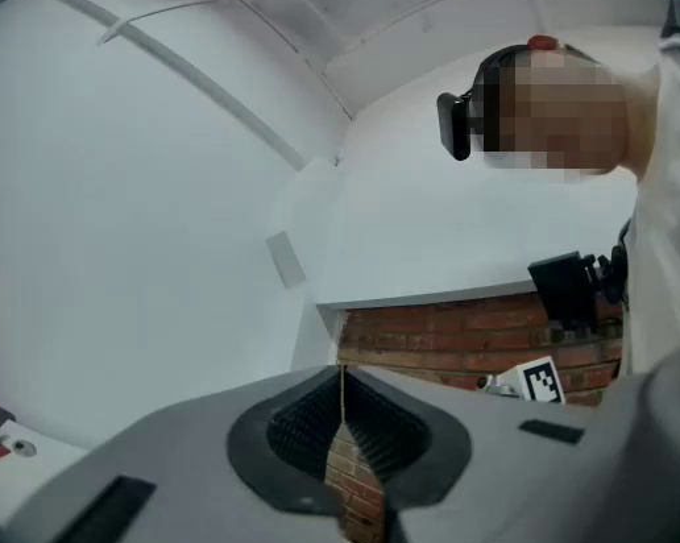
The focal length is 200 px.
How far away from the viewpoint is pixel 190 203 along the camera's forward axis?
0.610 m

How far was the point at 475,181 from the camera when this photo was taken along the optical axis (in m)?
0.521

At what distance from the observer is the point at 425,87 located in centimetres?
95.5

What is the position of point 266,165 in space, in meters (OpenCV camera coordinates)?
(-0.366, -0.528, 0.881)

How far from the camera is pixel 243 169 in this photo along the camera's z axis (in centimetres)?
78.3

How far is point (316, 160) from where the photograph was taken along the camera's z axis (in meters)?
0.941

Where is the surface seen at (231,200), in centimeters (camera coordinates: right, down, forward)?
(-45.2, -29.1, 73.6)

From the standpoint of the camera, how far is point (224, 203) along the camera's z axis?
713 mm

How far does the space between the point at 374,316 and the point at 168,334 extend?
70.2cm

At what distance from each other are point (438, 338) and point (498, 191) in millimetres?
463

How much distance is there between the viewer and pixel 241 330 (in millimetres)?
702

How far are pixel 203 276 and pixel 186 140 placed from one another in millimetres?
565

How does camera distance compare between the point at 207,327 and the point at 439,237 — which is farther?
the point at 207,327

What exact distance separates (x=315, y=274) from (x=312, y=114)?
1.080 m

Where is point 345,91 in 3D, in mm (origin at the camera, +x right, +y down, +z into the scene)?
(48, -1433, 1242)

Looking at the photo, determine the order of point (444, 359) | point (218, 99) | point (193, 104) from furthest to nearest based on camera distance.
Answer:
point (218, 99) → point (193, 104) → point (444, 359)

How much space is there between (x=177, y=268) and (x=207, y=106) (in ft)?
2.496

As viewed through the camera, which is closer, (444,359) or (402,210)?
(444,359)

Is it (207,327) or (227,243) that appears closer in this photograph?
(207,327)

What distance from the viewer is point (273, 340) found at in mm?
753

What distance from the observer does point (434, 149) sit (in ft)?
2.256

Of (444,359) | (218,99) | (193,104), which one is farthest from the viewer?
(218,99)

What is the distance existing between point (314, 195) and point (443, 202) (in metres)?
0.561
